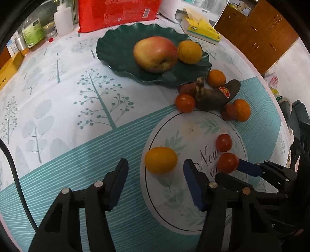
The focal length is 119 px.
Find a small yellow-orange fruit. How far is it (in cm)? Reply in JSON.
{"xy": [160, 159], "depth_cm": 12.0}
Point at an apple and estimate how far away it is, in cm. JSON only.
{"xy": [155, 54], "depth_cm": 13.5}
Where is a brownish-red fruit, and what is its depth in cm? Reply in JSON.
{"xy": [227, 113], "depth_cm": 17.2}
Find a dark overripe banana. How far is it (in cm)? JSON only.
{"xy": [216, 95], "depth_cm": 15.7}
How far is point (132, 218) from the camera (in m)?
0.114
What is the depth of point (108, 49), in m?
0.174
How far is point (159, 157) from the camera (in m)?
0.121
